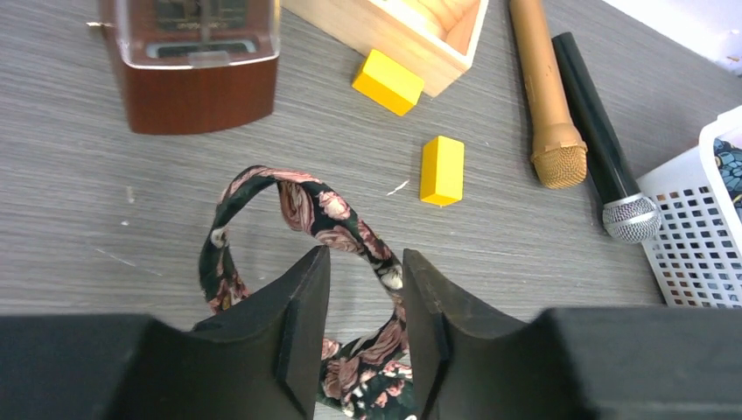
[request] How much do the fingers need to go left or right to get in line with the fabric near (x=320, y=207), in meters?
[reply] 0.017 meters left
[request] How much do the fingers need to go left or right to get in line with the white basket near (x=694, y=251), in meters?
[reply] 0.320 meters right
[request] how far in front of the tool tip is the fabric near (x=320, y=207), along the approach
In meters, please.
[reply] About 0.018 meters
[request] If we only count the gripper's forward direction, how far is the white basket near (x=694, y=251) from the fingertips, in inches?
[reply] About 4.8 inches
